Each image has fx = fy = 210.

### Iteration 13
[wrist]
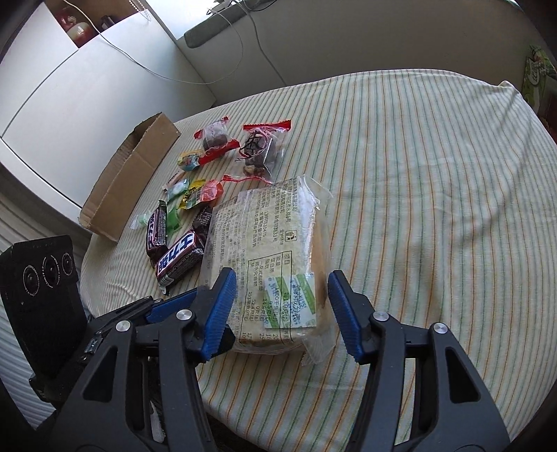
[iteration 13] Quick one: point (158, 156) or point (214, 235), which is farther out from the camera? point (158, 156)

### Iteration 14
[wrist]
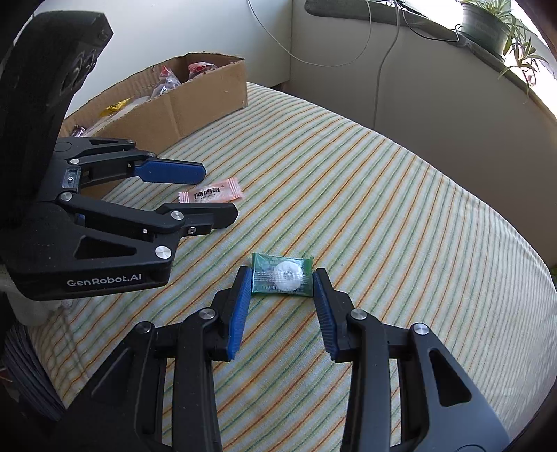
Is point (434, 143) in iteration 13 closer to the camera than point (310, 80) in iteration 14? Yes
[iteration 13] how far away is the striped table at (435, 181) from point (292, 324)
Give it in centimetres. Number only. 14.5
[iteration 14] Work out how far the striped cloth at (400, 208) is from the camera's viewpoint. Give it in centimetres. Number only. 15.3
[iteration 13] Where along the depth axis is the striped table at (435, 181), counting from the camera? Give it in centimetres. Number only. 13.2
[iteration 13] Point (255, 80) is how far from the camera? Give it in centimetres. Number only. 61.5
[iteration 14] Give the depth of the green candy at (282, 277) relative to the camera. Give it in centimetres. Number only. 11.9
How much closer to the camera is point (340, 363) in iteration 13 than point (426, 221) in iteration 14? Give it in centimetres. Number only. 4.1
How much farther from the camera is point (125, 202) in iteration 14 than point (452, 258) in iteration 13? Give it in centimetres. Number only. 4.9
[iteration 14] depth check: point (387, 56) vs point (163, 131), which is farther point (387, 56)
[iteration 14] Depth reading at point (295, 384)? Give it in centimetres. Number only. 8.9
